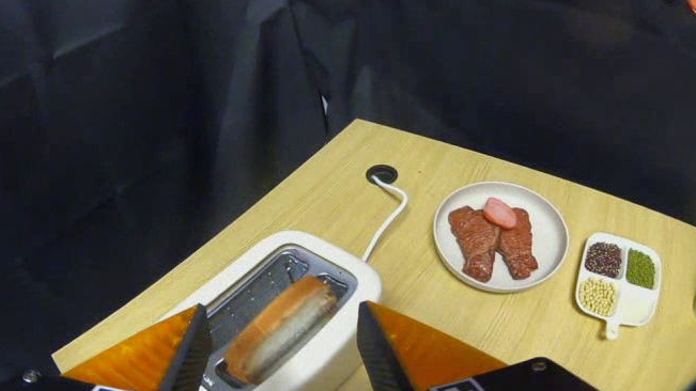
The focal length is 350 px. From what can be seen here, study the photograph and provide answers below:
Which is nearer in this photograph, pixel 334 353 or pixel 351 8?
pixel 334 353

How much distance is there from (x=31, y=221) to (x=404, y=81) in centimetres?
97.0

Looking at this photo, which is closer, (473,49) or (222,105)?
(473,49)

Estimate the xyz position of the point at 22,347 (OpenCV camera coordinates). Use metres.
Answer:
(-0.824, 0.517, 0.538)

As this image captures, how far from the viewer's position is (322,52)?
36.17 inches

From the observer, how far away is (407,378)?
9.0 centimetres

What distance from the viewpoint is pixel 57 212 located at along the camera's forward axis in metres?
0.57

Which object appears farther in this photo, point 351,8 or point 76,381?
point 351,8

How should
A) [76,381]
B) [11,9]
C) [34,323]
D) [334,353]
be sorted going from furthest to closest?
[34,323]
[11,9]
[334,353]
[76,381]

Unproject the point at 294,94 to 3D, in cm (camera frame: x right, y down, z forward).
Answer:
(-15.2, -34.1, 98.6)

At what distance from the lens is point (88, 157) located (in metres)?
0.59

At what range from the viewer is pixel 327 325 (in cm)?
23.7

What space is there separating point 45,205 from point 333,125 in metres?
0.84

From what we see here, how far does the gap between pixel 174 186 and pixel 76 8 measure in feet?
1.83

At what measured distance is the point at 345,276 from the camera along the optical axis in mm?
276

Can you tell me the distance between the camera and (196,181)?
0.87m

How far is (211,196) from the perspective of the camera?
0.93 m

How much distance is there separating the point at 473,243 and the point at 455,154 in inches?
9.80

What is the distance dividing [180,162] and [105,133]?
0.23 m

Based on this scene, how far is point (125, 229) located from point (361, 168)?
0.60 m

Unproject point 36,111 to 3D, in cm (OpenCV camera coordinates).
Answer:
(-59.2, -17.6, 45.9)

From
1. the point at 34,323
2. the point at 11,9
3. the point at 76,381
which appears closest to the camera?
the point at 76,381

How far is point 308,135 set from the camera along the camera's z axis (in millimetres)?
1083
